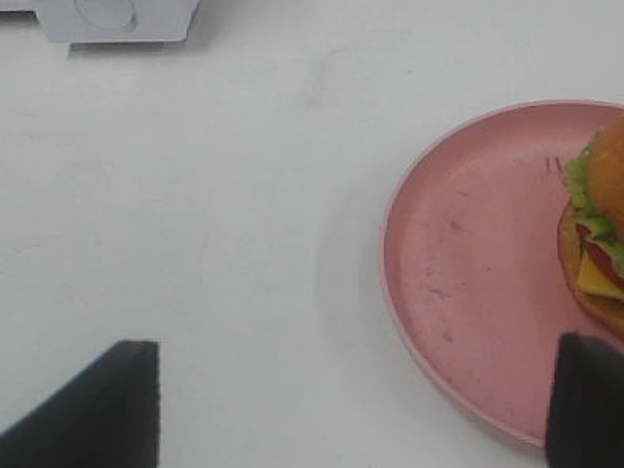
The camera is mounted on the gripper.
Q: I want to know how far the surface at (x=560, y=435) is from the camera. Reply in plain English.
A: Roughly 4.6 inches.
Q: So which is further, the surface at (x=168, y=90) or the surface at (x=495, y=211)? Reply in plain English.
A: The farther one is the surface at (x=168, y=90).
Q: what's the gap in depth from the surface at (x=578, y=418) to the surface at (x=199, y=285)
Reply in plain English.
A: Something like 12.2 inches.
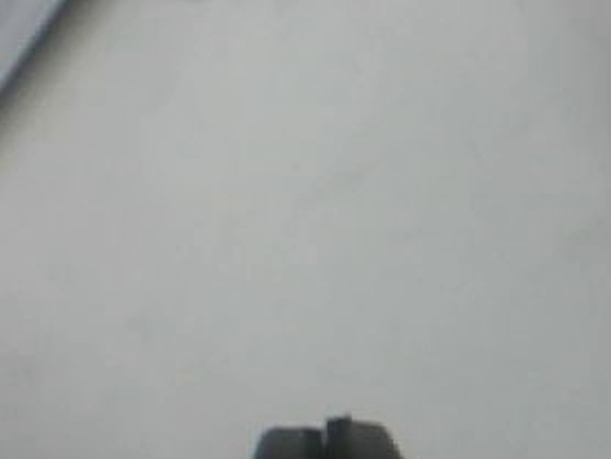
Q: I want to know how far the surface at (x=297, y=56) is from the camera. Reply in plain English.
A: Roughly 9.2 inches.
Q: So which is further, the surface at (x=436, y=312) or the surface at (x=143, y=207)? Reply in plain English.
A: The farther one is the surface at (x=143, y=207).
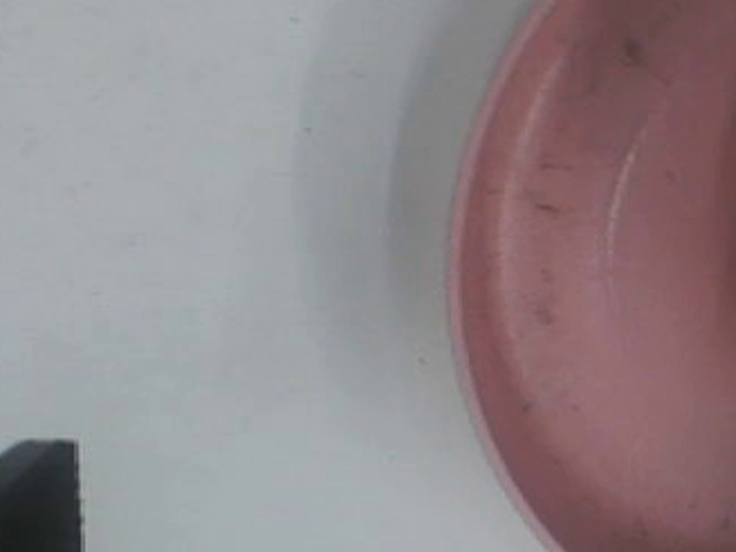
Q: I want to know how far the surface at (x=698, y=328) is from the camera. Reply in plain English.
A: Roughly 10.6 inches.
